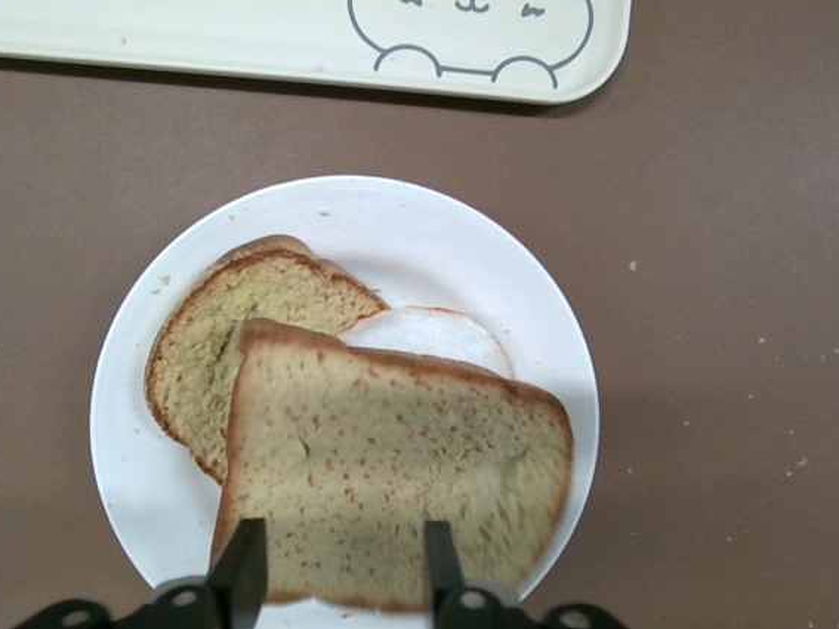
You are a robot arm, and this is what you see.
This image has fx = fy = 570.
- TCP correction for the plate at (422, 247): right by 2.8 centimetres, up by 9.2 centimetres
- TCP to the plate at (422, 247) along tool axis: 10.5 centimetres
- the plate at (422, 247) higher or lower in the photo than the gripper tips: higher
